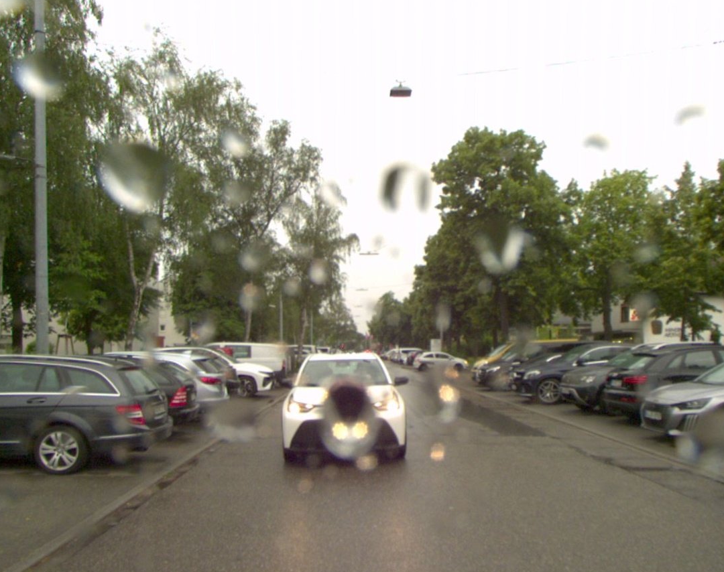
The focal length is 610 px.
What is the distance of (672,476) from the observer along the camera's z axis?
26.3 feet

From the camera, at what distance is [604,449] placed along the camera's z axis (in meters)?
10.2

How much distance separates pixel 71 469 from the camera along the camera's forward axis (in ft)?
23.8

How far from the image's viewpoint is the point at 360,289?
6991 cm

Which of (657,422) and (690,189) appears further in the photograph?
(690,189)

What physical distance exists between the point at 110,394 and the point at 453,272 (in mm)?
27225

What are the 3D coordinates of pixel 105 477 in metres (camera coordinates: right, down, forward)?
(-3.42, 2.56, 7.89)

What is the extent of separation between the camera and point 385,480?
7592mm

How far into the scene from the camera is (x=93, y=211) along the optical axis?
61.7 ft

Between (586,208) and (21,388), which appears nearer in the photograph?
(21,388)

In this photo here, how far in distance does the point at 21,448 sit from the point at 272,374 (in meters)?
13.3

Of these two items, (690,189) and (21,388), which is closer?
(21,388)

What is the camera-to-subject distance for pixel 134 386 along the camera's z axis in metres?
8.49

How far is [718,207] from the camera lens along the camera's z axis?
2033 cm

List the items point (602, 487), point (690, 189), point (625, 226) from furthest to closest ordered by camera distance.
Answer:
1. point (625, 226)
2. point (690, 189)
3. point (602, 487)

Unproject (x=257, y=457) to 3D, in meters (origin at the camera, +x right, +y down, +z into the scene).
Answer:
(-1.67, 2.74, 9.41)

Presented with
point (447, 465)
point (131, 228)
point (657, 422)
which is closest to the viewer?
point (447, 465)

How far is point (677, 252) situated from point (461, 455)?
22450mm

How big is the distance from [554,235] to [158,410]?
27810mm

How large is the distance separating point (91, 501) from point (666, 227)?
27.2 m

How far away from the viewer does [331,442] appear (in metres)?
7.66

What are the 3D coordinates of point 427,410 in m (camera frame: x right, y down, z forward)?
(1.74, 3.35, 15.86)

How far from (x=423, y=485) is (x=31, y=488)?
15.4 ft
